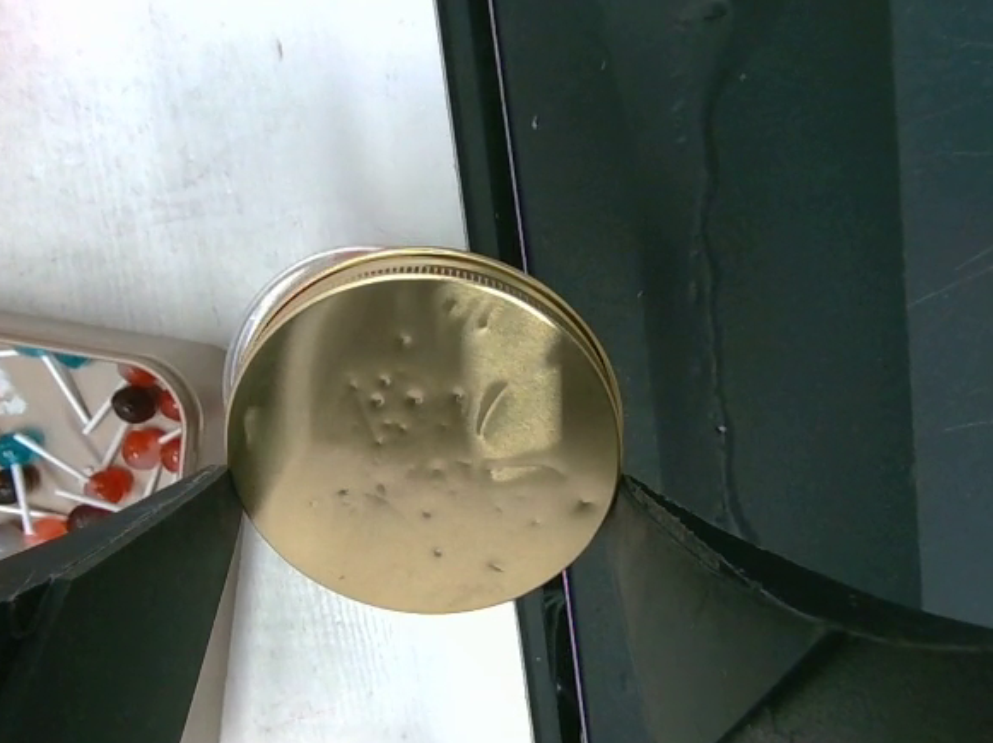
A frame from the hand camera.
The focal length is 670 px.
how far r the fingers from the round gold lid
A: 4 cm B: 6 cm C: 2 cm
C
